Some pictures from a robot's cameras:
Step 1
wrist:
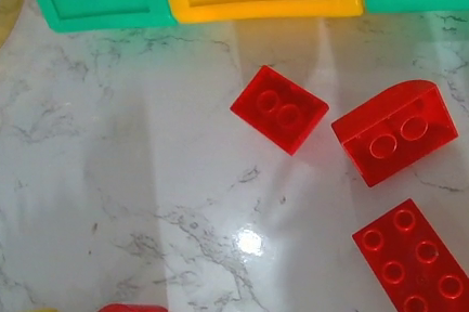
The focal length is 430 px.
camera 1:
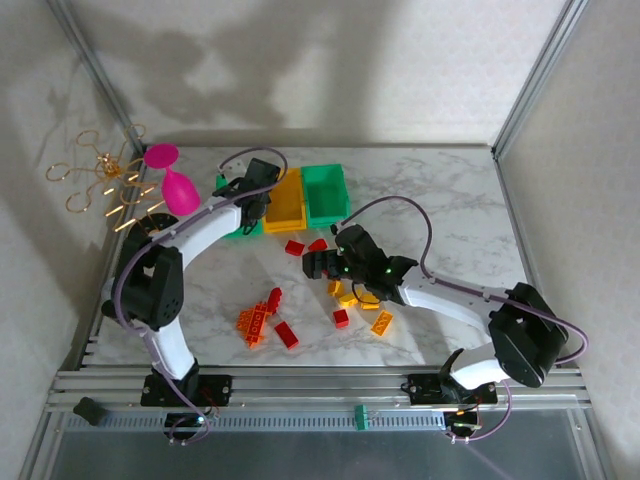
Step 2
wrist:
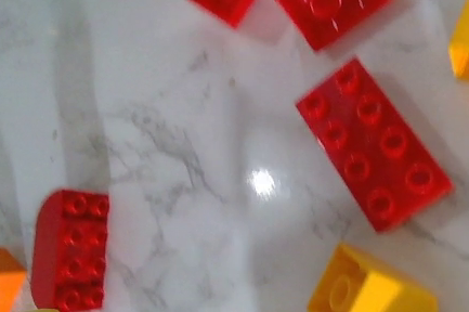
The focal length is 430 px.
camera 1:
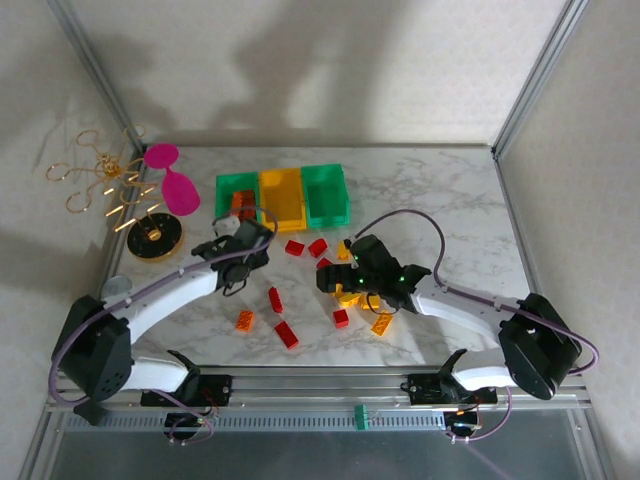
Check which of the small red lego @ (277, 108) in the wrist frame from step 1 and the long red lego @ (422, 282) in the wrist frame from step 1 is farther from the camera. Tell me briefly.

The small red lego, I'd say.

